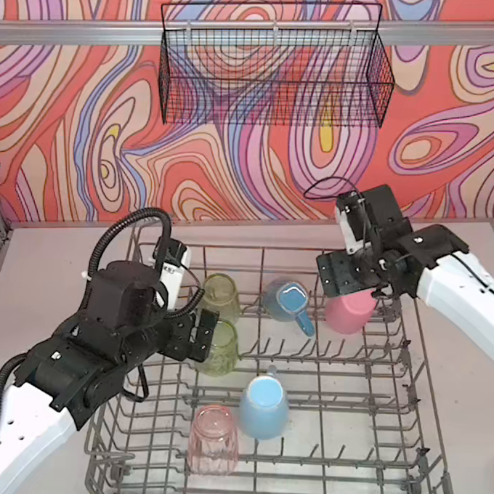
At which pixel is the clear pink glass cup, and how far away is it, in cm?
(213, 436), 78.4 cm
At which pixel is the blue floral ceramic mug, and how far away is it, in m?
(283, 300), 0.898 m
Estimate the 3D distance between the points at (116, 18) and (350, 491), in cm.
88.4
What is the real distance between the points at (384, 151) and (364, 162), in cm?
4.8
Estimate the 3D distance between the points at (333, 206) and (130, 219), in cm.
81.0
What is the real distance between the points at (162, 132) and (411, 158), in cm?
53.9
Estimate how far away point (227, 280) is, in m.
0.964
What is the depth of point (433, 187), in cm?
123.0
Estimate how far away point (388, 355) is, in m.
0.946
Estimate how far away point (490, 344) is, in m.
0.545
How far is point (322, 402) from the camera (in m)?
0.916
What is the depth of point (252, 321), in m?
1.022
